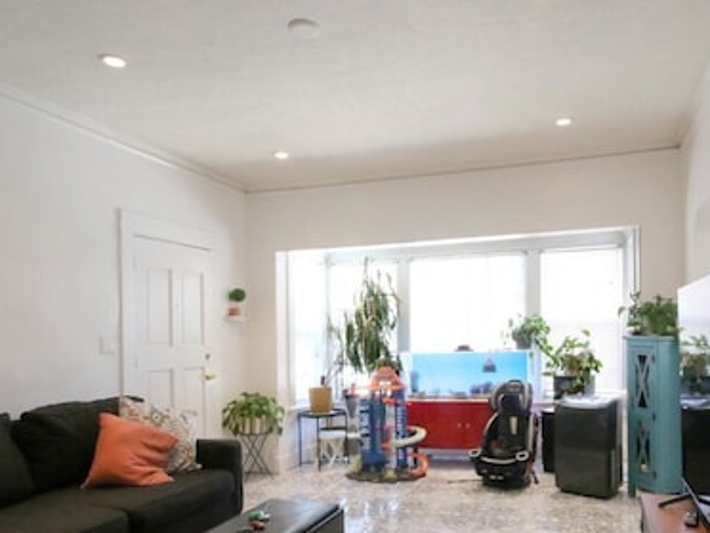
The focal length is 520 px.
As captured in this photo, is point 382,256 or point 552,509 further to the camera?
point 382,256

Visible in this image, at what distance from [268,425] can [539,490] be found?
2631 mm

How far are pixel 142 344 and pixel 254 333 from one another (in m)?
1.39

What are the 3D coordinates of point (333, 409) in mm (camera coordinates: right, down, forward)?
(-198, 1530, 5516)

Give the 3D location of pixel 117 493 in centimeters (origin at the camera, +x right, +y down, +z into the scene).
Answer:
(-126, 125, 298)

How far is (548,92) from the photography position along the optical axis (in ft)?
11.0

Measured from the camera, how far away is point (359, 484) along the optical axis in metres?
4.55

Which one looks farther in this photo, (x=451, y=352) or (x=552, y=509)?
(x=451, y=352)

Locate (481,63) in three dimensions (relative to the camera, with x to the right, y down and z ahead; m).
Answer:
(0.75, -1.14, 3.05)

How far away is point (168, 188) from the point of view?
484 centimetres

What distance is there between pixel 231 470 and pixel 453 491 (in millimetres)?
1815

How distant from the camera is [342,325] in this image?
6104 mm

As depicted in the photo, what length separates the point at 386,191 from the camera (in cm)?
523

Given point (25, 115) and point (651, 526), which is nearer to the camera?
point (651, 526)

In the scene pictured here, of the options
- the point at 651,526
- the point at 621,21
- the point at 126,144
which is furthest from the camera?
the point at 126,144

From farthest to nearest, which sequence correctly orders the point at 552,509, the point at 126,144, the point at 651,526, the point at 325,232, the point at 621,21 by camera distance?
the point at 325,232 > the point at 126,144 > the point at 552,509 > the point at 621,21 > the point at 651,526

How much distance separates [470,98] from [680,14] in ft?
4.33

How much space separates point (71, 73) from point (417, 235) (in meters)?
2.82

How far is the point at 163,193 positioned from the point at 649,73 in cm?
380

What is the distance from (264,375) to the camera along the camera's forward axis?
18.1 ft

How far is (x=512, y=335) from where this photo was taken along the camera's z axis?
5352 mm

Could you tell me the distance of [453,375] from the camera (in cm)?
560

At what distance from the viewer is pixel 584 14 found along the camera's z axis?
8.27 feet
